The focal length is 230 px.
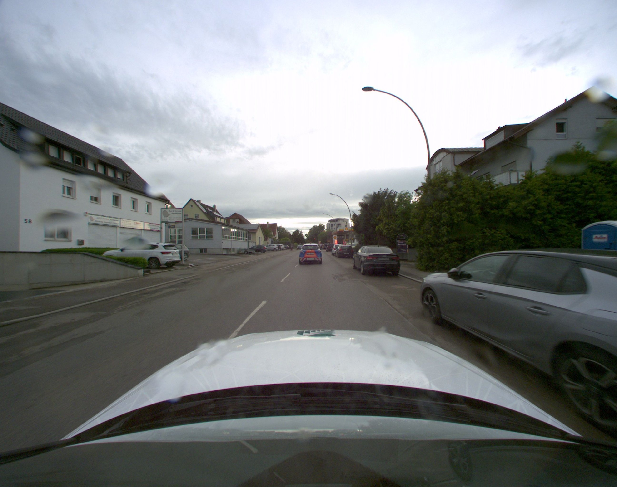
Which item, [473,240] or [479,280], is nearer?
[479,280]

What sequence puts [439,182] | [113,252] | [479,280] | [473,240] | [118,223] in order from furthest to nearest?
[118,223], [113,252], [439,182], [473,240], [479,280]

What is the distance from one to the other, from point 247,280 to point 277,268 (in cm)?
477

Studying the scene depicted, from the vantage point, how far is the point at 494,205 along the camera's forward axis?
11.3 meters

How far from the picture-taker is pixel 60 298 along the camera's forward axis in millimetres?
7120

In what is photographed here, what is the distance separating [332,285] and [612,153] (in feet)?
22.1

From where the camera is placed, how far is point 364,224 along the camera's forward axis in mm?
23923

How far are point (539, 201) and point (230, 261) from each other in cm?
2135

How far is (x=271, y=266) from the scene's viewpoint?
16353 mm

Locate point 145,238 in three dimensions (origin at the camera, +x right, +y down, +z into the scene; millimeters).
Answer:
(-18697, -385, 25852)

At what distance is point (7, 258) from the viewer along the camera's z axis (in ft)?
37.6

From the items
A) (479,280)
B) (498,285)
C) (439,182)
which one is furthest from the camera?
(439,182)

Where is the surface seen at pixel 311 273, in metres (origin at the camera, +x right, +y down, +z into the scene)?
(-0.06, 1.54, 11.38)

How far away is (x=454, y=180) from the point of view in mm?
10971

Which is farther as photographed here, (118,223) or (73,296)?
(118,223)

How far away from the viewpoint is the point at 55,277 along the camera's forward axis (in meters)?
11.5

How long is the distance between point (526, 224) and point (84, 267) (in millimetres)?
20991

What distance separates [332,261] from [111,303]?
14.0m

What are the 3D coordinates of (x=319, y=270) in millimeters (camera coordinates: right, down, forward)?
(377, 1531, 12456)

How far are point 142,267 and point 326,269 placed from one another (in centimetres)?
969

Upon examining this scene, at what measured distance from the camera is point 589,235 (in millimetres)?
8547

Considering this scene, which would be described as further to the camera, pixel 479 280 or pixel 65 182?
pixel 65 182

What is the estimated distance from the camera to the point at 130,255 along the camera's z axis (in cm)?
1386
